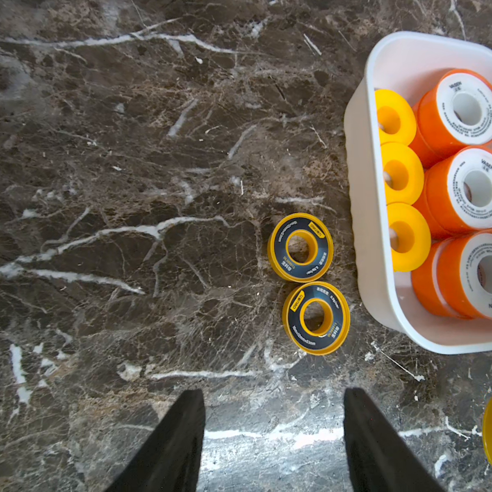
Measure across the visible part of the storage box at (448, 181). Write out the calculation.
True size ≈ 24.6 cm
Edge pixels: (434, 35), (465, 353)
Apparent size = √((465 - 434)² + (353 - 35)²) = 320 px
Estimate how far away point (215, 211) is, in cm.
23.9
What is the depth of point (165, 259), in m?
0.225
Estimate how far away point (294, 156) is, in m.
0.264
